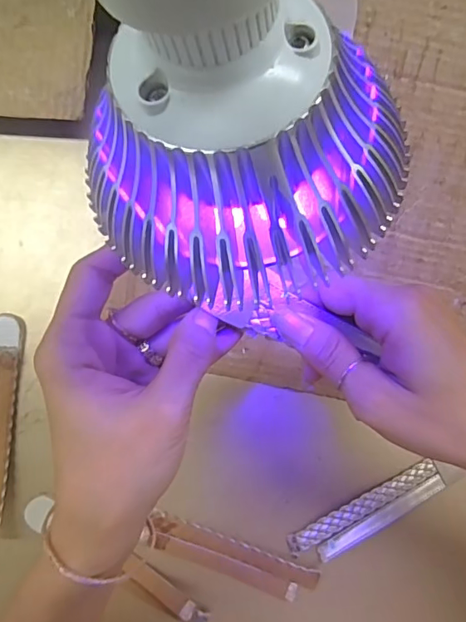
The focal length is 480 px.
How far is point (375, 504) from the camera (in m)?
0.356
